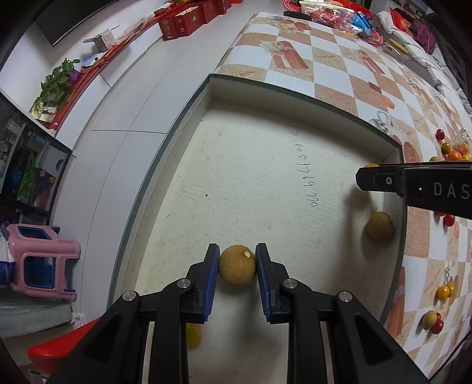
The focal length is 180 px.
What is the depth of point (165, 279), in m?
0.13
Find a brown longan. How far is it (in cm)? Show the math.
Position in the image: (237, 265)
Edges: (236, 244), (238, 286)
Size in pixels = sqrt((238 - 236)**2 + (286 - 244)**2) = 42 px
Physical size ~ 2.6 cm
Distance = focal length * physical size / size in pixels = 180 * 2.6 / 42 = 11.1 cm
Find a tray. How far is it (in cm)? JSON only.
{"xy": [295, 92], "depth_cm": 13.7}
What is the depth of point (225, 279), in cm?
10.7
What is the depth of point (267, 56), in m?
0.20
